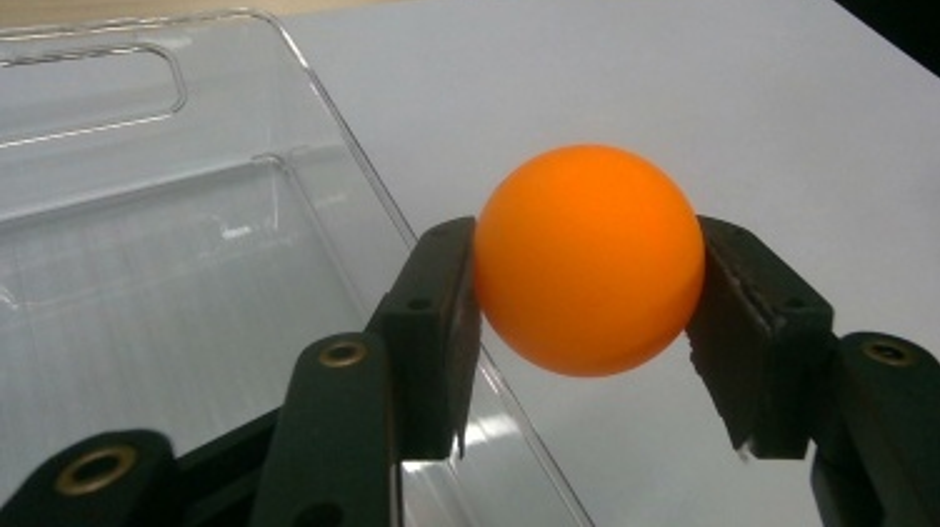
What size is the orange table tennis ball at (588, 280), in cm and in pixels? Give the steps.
Physical size ≈ 3.3 cm
Endpoints: (588, 146), (588, 375)
Size in pixels = 375 - 146 = 229 px
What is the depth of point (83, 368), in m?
0.184
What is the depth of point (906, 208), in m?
0.369
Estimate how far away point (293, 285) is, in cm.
22.2
